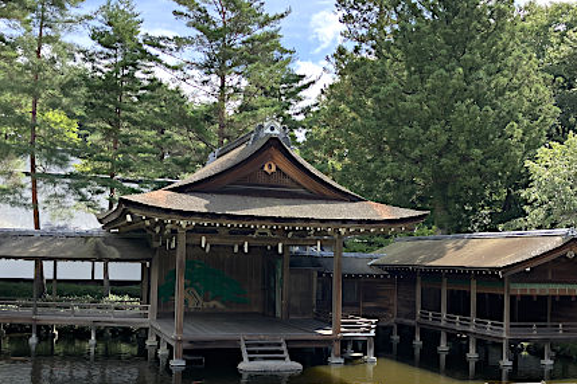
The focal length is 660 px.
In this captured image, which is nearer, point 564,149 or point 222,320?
point 222,320

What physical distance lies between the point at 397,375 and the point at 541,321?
896cm

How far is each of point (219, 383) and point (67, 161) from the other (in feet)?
58.0

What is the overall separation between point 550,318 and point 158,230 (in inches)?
634

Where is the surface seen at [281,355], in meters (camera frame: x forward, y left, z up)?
(20.57, 0.22, -5.16)

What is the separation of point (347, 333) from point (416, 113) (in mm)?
15189

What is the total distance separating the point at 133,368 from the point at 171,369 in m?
1.56

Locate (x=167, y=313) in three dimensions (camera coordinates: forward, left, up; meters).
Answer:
(26.27, 4.91, -4.93)

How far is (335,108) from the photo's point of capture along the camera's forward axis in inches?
1684

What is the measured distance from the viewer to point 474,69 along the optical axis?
114ft

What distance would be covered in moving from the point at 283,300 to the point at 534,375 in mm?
9473

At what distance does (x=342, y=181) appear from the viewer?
36459 mm

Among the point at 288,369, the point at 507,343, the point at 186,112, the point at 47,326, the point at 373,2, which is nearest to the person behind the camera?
the point at 288,369

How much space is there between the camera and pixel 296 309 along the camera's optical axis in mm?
26506

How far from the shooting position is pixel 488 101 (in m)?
34.4

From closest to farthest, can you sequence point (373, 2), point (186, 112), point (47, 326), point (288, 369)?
point (288, 369)
point (47, 326)
point (186, 112)
point (373, 2)

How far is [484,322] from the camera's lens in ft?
84.0

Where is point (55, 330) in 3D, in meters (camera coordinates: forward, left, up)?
(28.09, 10.17, -6.08)

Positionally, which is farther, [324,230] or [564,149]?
[564,149]

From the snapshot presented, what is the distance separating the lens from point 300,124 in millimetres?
40501

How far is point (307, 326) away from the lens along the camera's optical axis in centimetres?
2353

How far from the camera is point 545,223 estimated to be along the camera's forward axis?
30.1 metres

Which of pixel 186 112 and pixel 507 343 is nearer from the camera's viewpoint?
pixel 507 343
